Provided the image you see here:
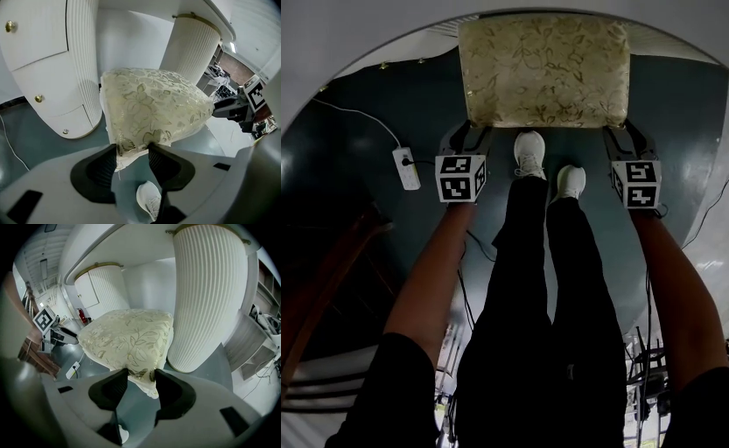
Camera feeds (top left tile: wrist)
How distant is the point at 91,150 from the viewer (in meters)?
0.067

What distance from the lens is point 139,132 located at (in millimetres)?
95

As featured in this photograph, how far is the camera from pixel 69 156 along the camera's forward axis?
4.9 centimetres

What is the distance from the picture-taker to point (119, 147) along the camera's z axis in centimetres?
8.9

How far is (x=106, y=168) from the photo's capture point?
6.8 centimetres

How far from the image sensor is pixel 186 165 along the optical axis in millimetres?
51

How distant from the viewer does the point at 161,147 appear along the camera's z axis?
0.085 metres

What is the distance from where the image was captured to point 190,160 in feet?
0.180

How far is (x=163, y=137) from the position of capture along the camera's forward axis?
0.102 meters
